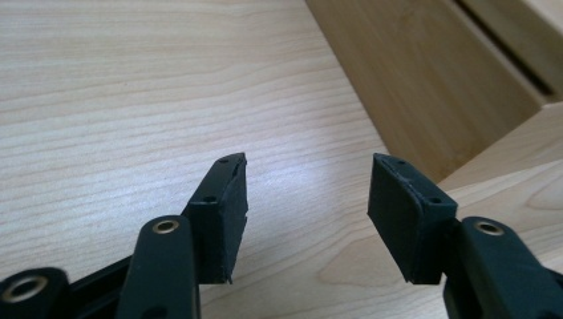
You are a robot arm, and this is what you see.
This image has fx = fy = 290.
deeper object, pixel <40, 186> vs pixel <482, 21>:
pixel <40, 186>
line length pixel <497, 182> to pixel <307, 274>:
124 mm
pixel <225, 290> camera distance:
116 mm
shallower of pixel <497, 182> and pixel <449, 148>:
pixel <449, 148>
